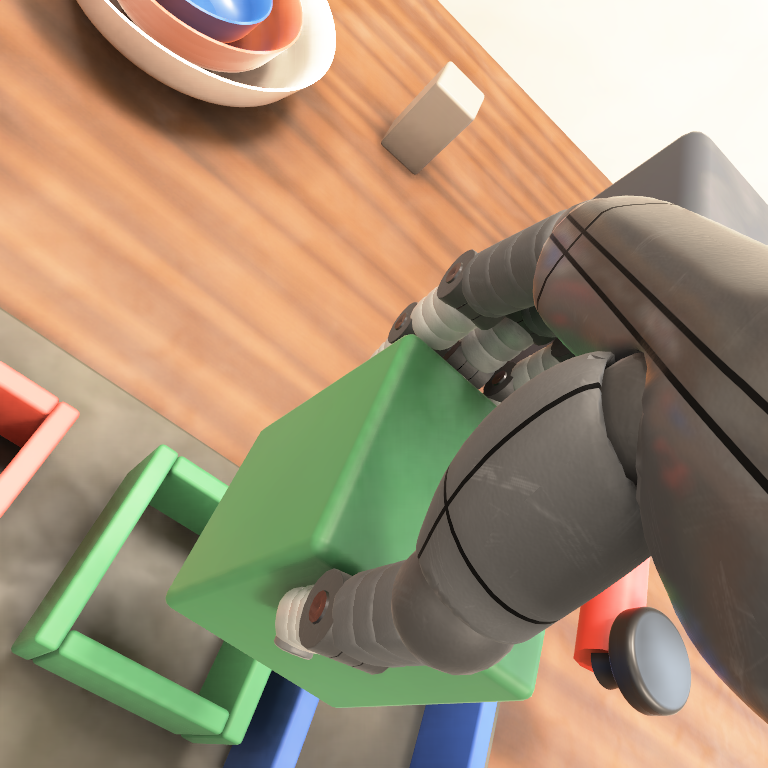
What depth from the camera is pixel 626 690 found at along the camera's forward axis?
33.3cm

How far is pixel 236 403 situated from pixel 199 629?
126mm

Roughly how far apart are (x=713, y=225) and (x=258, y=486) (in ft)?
0.389

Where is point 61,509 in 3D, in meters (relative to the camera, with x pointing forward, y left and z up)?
(0.295, 0.141, -0.055)

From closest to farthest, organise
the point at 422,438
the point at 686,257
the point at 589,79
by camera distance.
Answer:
the point at 686,257 < the point at 422,438 < the point at 589,79

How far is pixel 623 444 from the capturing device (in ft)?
0.243

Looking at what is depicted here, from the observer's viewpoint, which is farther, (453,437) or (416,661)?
(453,437)

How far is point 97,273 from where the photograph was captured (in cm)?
36.5

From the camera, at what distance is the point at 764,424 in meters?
0.058

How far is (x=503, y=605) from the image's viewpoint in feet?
0.273

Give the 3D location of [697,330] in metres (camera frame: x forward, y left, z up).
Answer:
(0.069, -0.032, 0.005)

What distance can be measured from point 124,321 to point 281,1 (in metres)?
0.272

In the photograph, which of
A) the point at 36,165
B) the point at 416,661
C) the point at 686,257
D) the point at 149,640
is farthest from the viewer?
the point at 36,165

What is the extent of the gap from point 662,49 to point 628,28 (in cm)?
9.2

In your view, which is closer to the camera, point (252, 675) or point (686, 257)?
point (686, 257)

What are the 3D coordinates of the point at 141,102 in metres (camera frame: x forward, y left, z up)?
(0.426, 0.153, 0.177)

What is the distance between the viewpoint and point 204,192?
42.9cm

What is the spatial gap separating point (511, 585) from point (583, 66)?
179.6 cm

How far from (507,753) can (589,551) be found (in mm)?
391

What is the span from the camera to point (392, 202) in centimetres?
53.9

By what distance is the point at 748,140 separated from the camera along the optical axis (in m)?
1.635

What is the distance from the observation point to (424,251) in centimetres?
54.0

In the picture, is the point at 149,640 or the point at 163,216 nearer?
the point at 149,640
